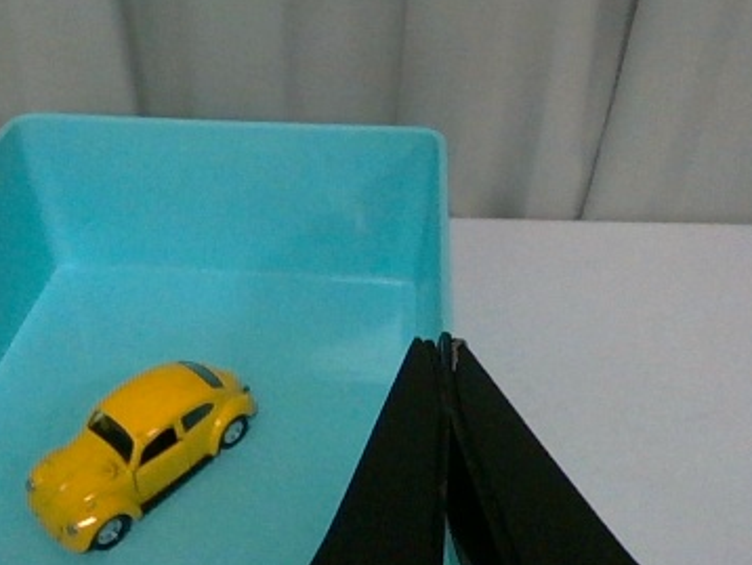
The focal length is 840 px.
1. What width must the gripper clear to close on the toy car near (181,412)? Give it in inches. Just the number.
2
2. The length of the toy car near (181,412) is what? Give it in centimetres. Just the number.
10
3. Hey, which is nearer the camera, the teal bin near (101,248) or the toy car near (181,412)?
toy car
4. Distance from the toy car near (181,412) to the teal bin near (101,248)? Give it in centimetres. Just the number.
17
